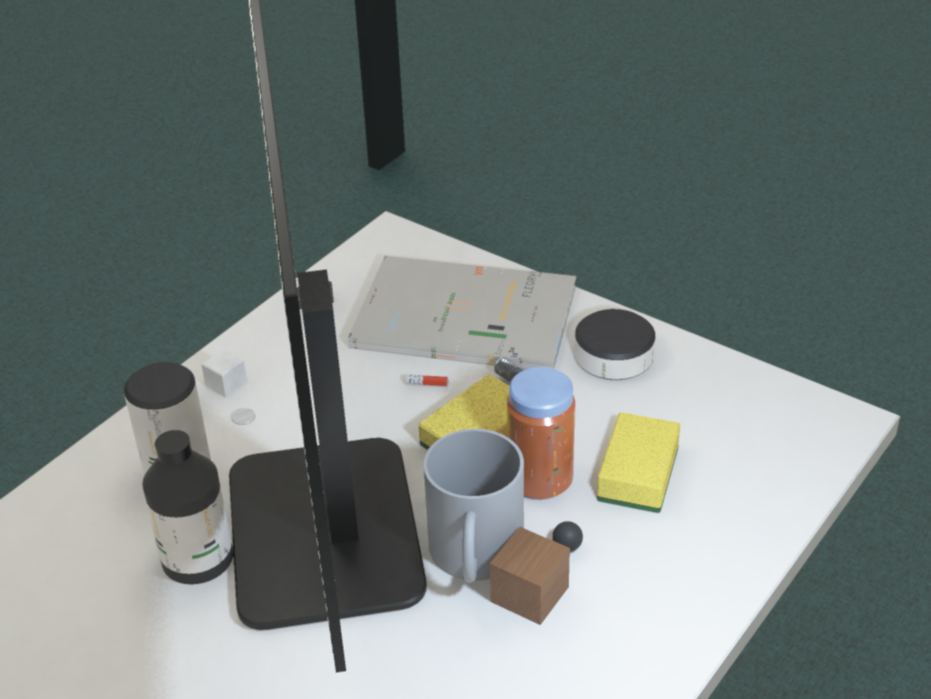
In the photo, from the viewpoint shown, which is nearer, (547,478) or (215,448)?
(547,478)

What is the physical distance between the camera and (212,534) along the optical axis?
1.258 metres

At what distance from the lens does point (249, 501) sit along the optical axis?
135.0 centimetres

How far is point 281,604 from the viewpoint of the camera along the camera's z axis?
125.0cm

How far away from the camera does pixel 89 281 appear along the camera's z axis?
3.012 m

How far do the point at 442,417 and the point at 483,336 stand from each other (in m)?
0.151

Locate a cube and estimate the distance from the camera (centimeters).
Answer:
(529, 575), 121.3 centimeters

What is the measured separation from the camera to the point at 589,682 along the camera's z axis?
3.898ft

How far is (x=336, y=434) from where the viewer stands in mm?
1220

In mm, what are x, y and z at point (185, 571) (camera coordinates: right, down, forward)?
(-251, 199, 1272)

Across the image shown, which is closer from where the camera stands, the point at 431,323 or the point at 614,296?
the point at 431,323

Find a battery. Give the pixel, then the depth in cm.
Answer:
(426, 380), 148.0 cm

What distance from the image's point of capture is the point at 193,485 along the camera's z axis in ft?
4.010

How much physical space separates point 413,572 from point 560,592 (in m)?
0.133

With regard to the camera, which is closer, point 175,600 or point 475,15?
point 175,600

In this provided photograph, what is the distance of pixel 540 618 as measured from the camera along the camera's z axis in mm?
1230

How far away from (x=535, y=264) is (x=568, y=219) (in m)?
0.183

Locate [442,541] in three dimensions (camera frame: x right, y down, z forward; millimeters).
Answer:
(-21, 171, 1262)

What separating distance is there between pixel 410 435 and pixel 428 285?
9.16 inches
